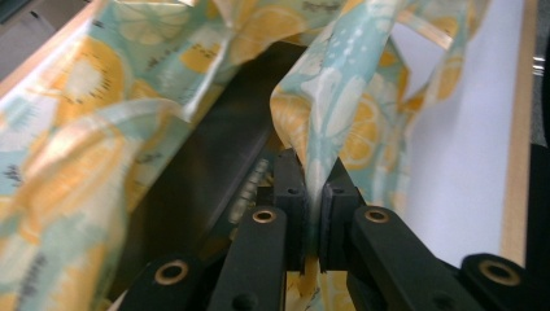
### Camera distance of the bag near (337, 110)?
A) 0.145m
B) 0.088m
B

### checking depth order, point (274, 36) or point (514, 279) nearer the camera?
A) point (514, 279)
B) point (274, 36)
A

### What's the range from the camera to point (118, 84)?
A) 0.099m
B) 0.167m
B

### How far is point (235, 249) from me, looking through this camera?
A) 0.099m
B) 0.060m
B

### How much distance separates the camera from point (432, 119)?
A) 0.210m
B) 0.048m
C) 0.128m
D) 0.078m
A

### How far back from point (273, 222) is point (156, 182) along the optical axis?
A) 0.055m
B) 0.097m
B

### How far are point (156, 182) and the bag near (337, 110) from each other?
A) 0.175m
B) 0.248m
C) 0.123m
C

